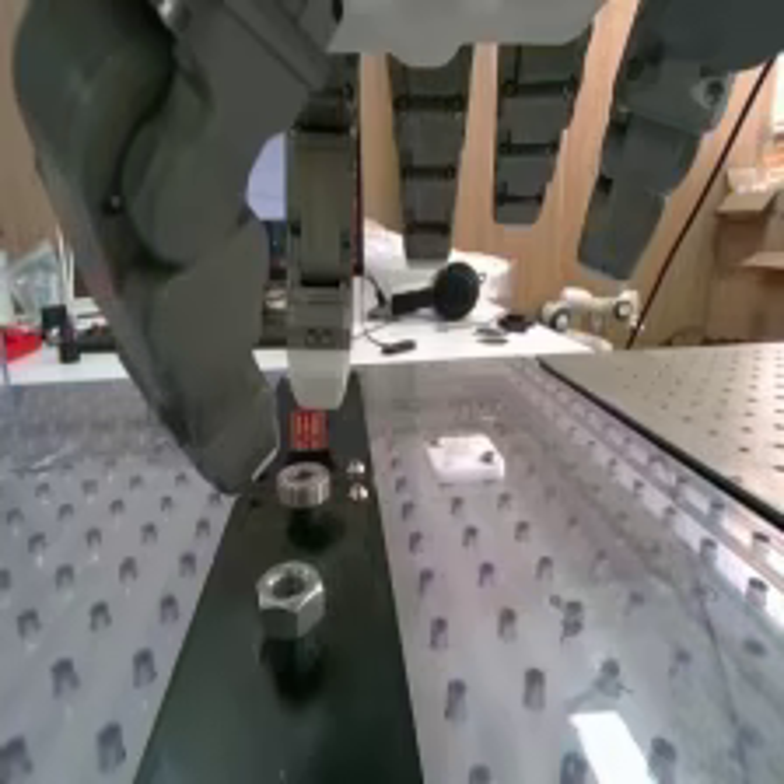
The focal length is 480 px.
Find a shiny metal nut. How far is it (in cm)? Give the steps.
Location: (292, 600)
Edges: (259, 606), (324, 595)
Apparent size = √((324 − 259)² + (606 − 595)²) = 66 px
Physical size ≈ 1.8 cm
Distance from the camera = focal length × physical size / apparent size = 480 × 1.8 / 66 = 13.1 cm
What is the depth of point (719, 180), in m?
2.795
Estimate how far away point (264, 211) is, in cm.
105.2
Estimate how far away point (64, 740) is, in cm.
13.1
